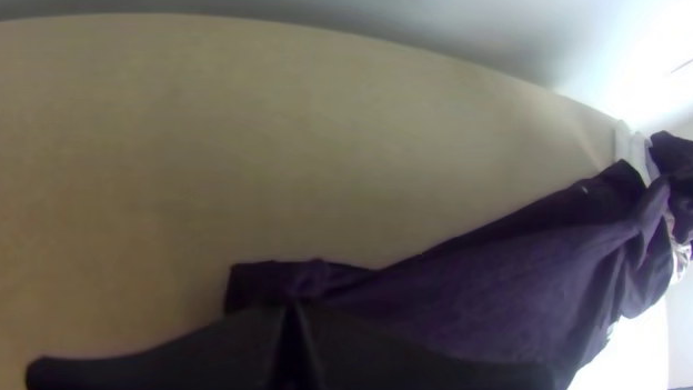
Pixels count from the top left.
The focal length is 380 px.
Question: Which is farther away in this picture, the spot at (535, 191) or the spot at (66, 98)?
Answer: the spot at (535, 191)

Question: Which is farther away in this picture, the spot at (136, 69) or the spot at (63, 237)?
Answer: the spot at (136, 69)

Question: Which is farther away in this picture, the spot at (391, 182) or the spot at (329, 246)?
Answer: the spot at (391, 182)

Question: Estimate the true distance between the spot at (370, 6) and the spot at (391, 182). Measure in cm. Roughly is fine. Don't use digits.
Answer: twenty-six centimetres

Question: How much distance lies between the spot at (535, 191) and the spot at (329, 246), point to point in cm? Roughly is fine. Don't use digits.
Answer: twenty-six centimetres

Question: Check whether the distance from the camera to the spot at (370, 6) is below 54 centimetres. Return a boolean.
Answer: true

